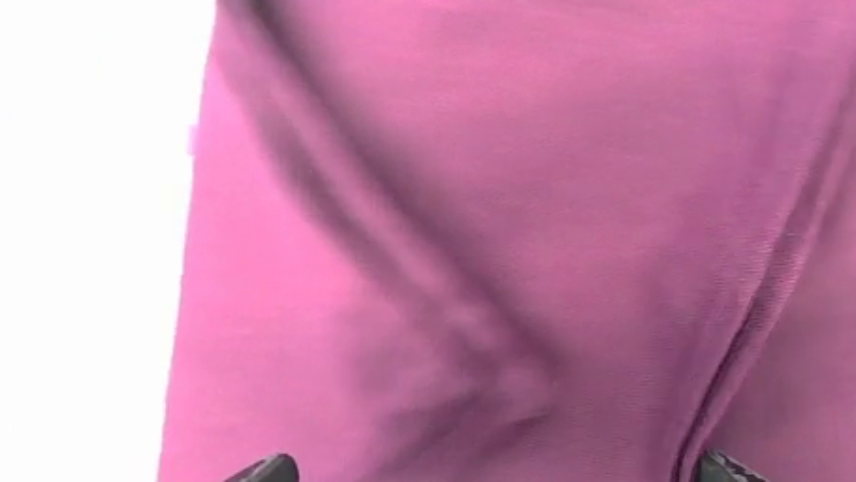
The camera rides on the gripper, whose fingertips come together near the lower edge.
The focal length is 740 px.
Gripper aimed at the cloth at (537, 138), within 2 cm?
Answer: No
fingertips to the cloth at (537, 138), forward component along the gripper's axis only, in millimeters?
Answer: 58
